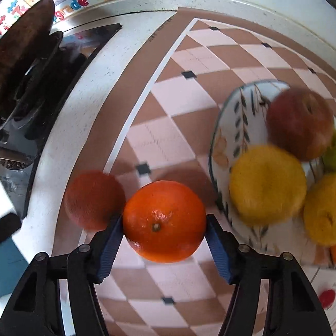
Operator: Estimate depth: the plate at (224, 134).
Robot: About 11.8 centimeters
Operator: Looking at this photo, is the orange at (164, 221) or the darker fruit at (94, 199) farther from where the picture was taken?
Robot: The darker fruit
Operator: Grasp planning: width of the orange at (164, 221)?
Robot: About 5.4 centimeters
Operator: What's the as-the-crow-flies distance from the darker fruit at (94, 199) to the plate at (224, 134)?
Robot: About 11.3 centimeters
